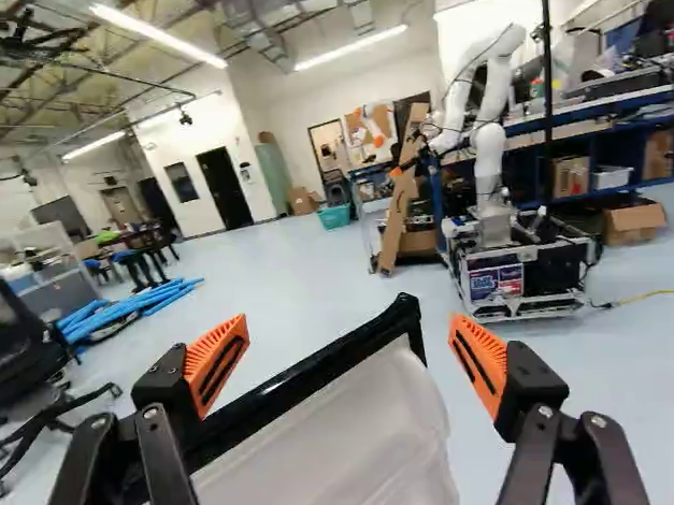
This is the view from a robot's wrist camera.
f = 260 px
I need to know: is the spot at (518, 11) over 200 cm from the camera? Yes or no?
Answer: yes
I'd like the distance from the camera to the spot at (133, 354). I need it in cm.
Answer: Looks like 200 cm.
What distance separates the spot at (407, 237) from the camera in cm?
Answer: It's roughly 222 cm from the lens.
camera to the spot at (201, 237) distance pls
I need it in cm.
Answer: Around 711 cm.
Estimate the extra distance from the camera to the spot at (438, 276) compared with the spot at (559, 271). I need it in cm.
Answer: 84 cm farther.
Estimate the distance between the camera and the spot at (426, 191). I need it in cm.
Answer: About 261 cm from the camera.
